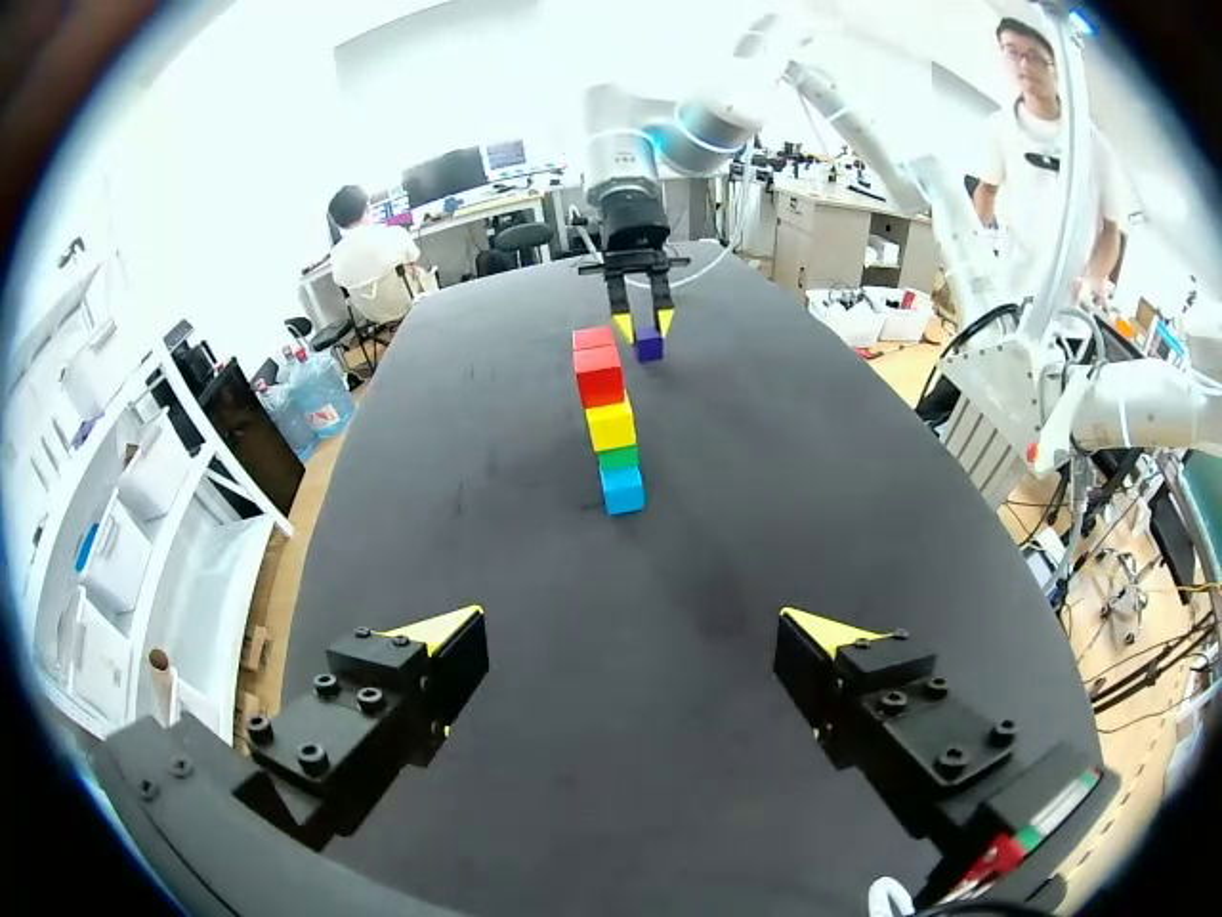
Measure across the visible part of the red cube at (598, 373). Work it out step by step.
Physical size: about 4.1 cm
Edges: (595, 349), (604, 406)
Apparent size = sqrt((604 - 595)^2 + (406 - 349)^2) = 58 px
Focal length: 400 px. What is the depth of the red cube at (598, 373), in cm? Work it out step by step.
Depth = focal length * physical size / apparent size = 400 * 4.1 / 58 = 28.3 cm
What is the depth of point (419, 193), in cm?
203.4
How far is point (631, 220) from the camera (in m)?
0.368
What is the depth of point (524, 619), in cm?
26.7
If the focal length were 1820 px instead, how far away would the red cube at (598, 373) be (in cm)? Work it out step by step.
Depth = focal length * physical size / apparent size = 1820 * 4.1 / 58 = 128.7 cm
